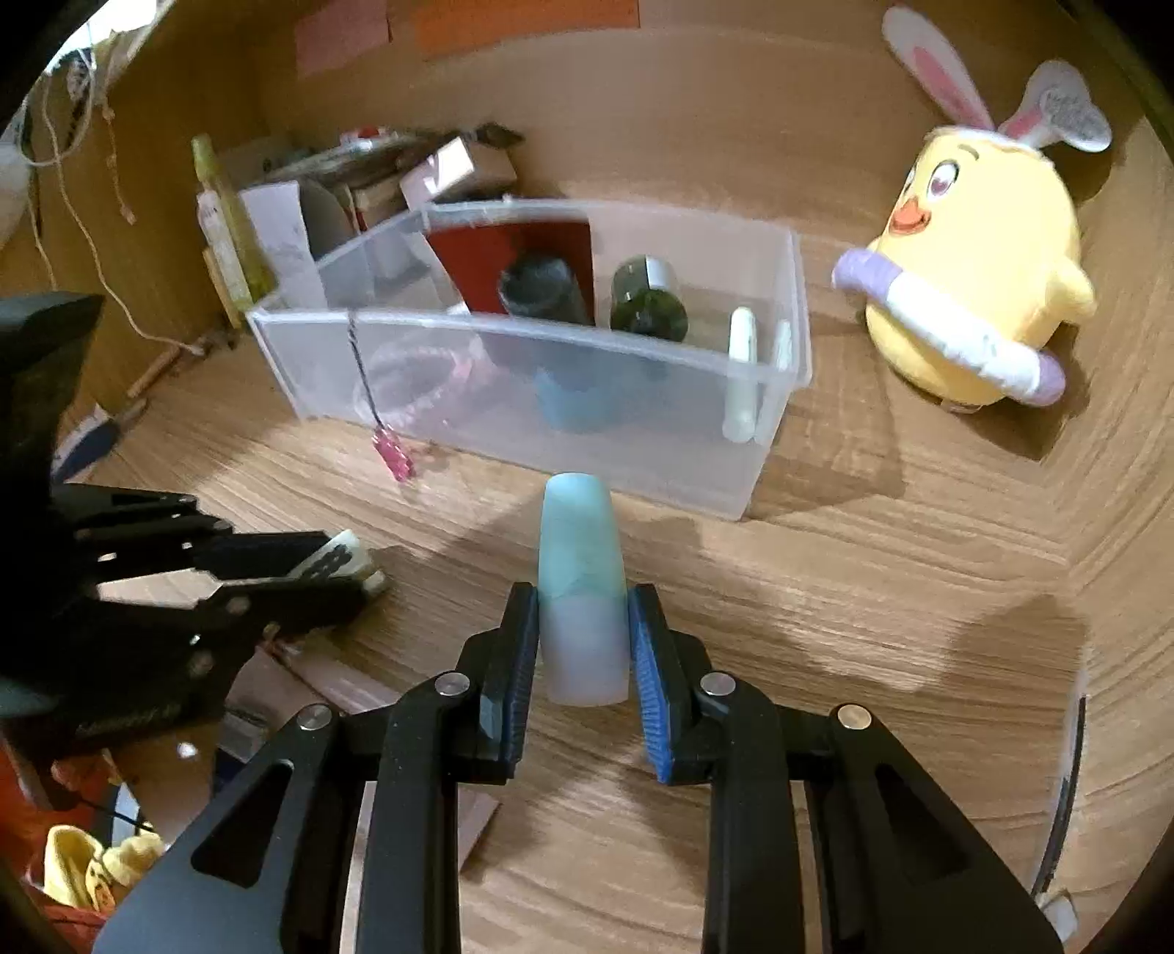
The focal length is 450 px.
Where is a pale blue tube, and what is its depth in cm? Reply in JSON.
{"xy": [582, 588], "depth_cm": 11.5}
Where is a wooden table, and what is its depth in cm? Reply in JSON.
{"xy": [844, 602], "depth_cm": 14.3}
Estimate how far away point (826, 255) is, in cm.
28.7
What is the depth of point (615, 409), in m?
0.150
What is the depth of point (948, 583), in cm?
14.0
